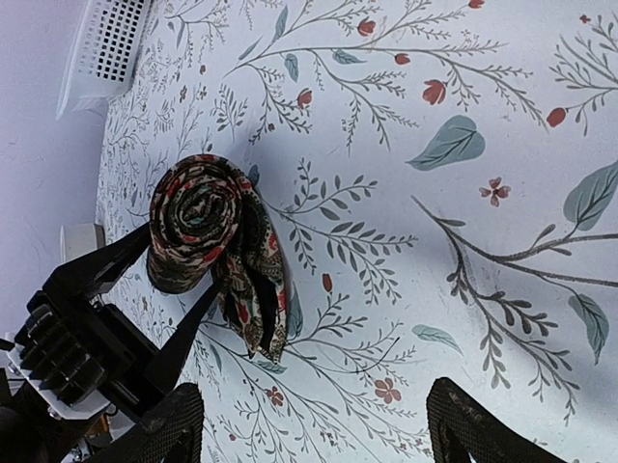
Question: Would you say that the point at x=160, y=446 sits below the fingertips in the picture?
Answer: Yes.

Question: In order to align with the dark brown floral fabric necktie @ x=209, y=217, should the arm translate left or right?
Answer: Left, judging by the image.

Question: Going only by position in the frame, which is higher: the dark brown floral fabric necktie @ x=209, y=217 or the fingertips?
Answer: The dark brown floral fabric necktie @ x=209, y=217 is higher in the frame.

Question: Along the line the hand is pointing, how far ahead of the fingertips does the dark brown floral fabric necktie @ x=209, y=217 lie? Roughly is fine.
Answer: About 10 centimetres.

